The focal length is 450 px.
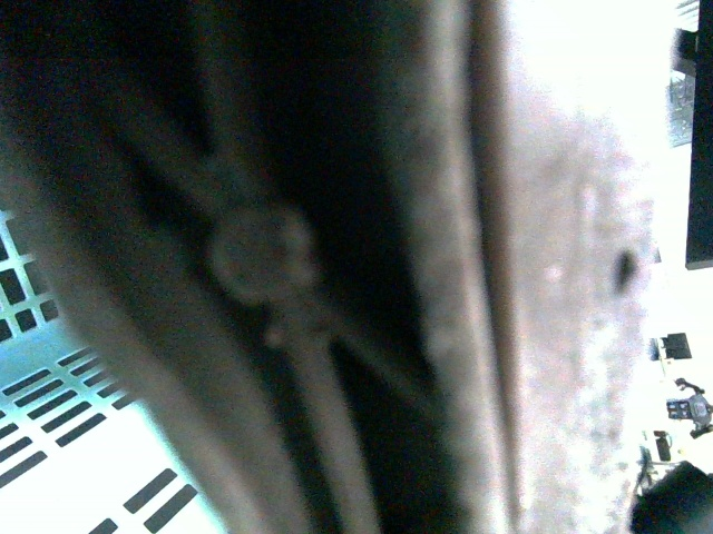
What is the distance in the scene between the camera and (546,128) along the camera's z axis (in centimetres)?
7.9

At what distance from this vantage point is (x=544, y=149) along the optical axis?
0.264ft

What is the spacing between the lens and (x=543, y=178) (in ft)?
0.270
